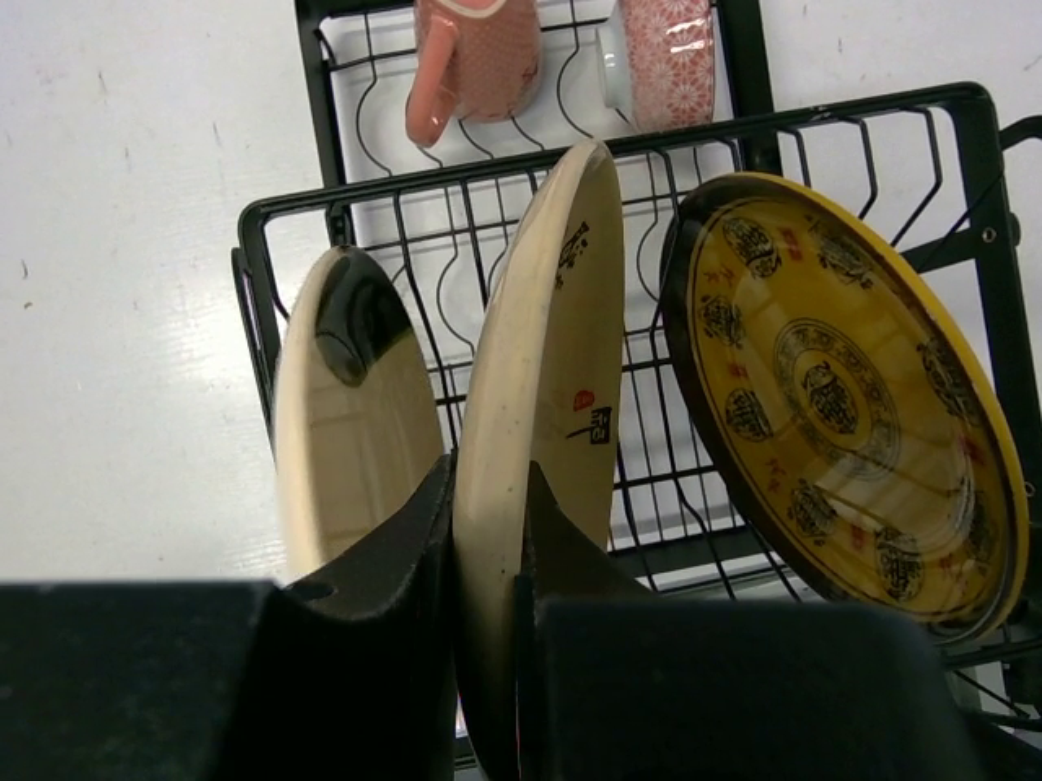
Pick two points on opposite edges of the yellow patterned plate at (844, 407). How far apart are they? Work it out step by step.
True size: about 14.4 cm
Edge pixels: (728, 176), (959, 638)
Size in the image = sqrt((959 - 728)^2 + (638 - 176)^2) = 517 px
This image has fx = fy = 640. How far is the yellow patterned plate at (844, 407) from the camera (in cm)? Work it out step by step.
Depth = focal length * true size / size in the image = 640 * 14.4 / 517 = 17.8 cm
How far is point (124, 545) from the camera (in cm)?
45.5
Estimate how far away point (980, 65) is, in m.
0.475
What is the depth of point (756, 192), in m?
0.178
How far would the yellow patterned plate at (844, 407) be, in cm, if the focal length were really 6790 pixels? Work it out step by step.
Depth = focal length * true size / size in the image = 6790 * 14.4 / 517 = 189.1 cm
